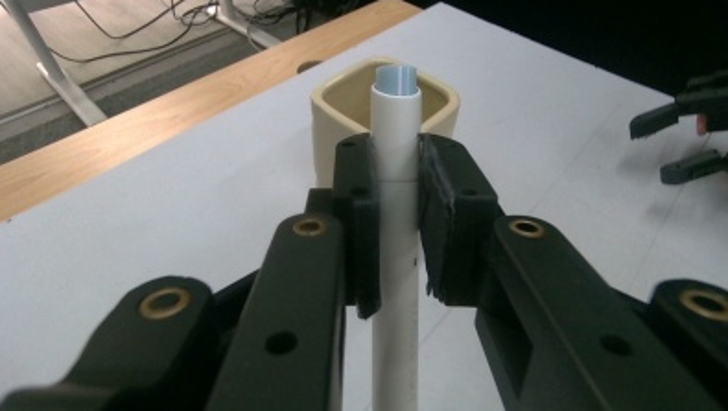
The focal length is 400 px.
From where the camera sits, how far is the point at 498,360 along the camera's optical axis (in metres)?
0.08

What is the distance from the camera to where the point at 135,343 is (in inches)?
2.16

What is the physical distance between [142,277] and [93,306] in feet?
0.11

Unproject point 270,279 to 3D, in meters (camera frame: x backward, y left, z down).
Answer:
(-0.065, 0.015, 0.012)

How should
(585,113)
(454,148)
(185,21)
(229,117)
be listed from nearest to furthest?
(454,148), (229,117), (585,113), (185,21)

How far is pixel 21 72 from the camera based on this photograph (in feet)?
4.89

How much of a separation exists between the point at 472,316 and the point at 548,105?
293 millimetres

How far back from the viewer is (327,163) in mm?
281

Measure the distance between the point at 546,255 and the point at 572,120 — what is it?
43.1 cm

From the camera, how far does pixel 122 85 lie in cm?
149.7

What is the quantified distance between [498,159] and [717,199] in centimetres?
20.8

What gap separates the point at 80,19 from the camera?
1793 millimetres

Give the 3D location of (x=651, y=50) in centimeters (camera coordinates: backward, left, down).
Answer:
(-91.0, -66.5, -35.8)

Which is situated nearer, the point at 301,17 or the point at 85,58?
the point at 85,58

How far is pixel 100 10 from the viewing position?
6.067 ft

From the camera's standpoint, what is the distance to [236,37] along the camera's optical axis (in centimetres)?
177.9

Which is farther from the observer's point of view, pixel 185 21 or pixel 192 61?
pixel 185 21
